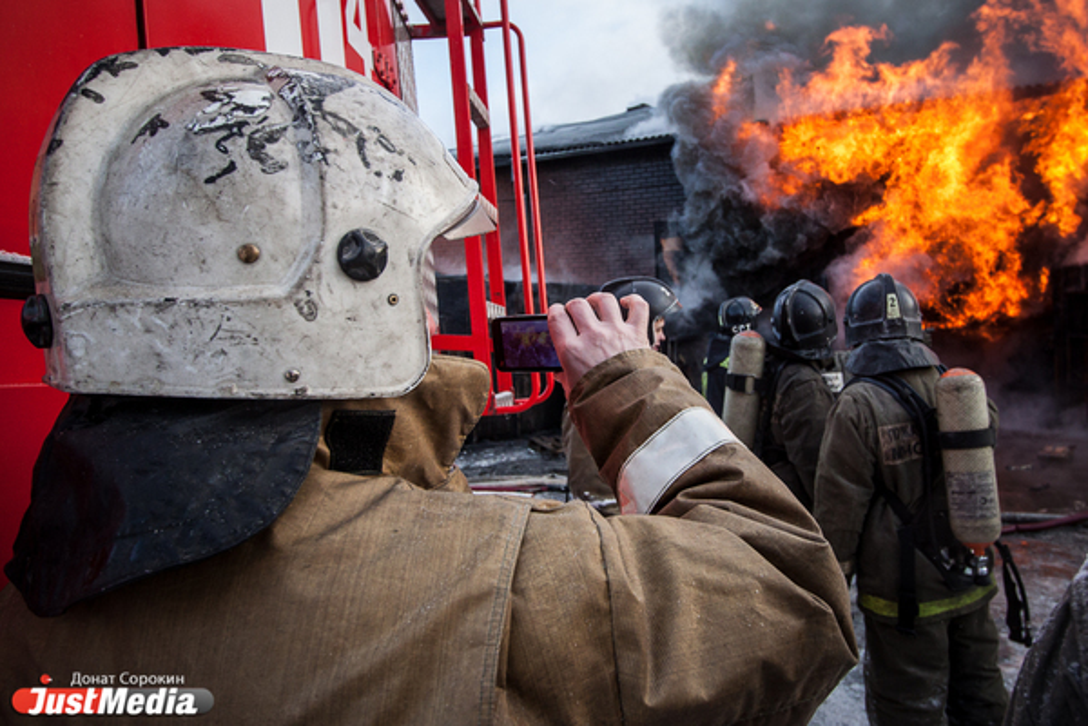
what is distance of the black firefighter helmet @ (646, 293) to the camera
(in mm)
2320 millimetres
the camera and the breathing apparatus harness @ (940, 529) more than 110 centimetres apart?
yes
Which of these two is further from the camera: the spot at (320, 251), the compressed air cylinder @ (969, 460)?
the compressed air cylinder @ (969, 460)
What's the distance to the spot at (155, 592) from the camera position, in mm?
800 millimetres
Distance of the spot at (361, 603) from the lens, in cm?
79.7 centimetres
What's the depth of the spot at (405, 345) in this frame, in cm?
94.8 centimetres
